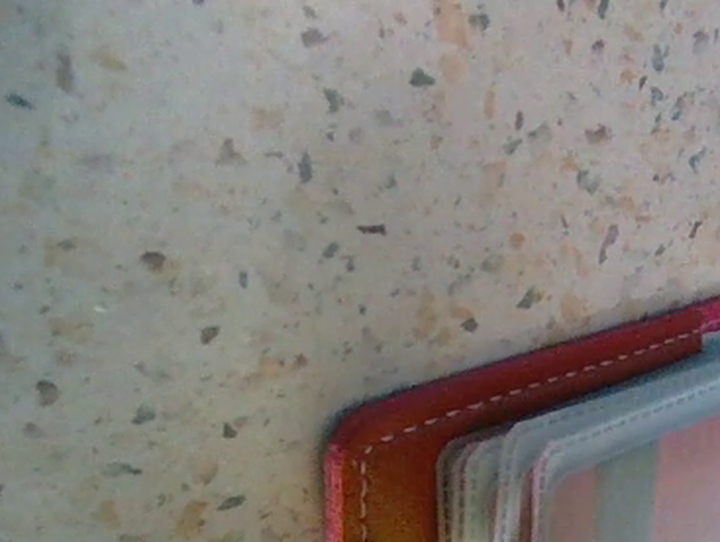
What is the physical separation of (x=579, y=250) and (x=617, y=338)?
1.4 centimetres

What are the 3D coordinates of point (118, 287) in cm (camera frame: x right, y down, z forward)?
(-2.0, 0.2, 6.6)

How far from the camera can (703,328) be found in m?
0.105

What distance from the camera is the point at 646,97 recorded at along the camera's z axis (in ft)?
0.300

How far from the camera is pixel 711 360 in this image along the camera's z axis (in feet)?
0.335

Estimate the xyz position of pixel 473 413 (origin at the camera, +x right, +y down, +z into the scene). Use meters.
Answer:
(0.013, 0.016, 0.086)

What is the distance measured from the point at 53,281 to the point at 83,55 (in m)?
0.017

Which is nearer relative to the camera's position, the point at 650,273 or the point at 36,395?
the point at 36,395

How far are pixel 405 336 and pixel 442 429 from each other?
0.012 m

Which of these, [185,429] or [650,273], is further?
[650,273]

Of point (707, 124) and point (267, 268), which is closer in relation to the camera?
point (267, 268)

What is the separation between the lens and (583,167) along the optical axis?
0.089 m

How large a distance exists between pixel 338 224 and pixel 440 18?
0.022m

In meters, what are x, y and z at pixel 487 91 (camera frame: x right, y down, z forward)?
(0.013, -0.018, 0.080)

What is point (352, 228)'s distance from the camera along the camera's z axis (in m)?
0.076

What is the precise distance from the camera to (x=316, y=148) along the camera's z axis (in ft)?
0.235

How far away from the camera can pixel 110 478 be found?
70mm

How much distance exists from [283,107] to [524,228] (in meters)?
0.032

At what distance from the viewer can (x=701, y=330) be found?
10.5 cm

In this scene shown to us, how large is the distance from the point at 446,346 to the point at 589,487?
0.083 ft

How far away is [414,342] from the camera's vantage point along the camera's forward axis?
8.3 centimetres
